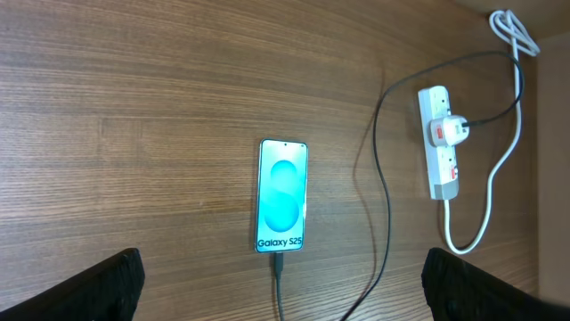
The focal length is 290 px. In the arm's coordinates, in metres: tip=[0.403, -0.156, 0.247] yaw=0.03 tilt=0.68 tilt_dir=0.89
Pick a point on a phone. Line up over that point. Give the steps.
Phone: pixel (283, 155)
Spot straight below the gripper: (177, 199)
Gap right in the picture ≈ 0.132 m
Gap up in the picture ≈ 0.054 m
Picture right, in the arm's axes = (cos(yaw), sin(yaw)) = (cos(0.03), sin(0.03)) = (1.000, 0.030)
Picture up, in the arm's axes = (-sin(yaw), cos(yaw)) = (-0.030, 1.000)
Move = gap right * picture right + gap up * picture up = 0.132 * (1.000, 0.030) + 0.054 * (-0.030, 1.000) = (0.130, 0.058) m
New position = tip + move = (0.403, -0.156) + (0.130, 0.058) = (0.533, -0.098) m
Length of the move = sqrt(0.130^2 + 0.058^2) = 0.142 m
Lined up already (within 0.02 m)? 0.142 >= 0.02, so no
